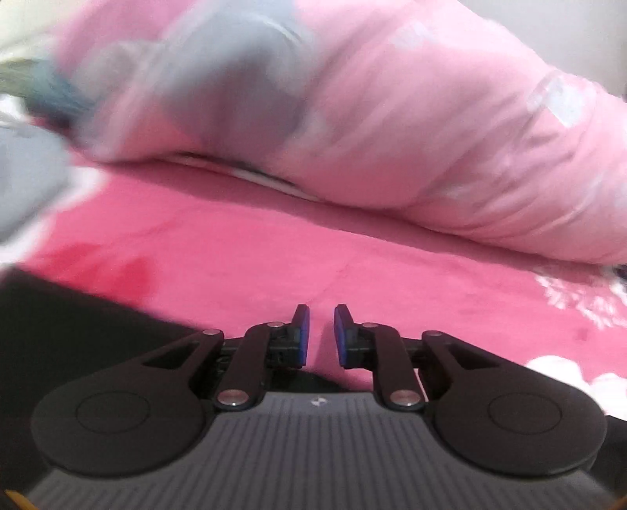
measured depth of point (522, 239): 0.220m.
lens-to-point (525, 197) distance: 0.190m.
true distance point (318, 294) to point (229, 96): 0.162m.
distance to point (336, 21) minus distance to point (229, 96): -0.044m.
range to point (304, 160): 0.235m.
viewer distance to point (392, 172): 0.212m.
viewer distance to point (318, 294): 0.181m.
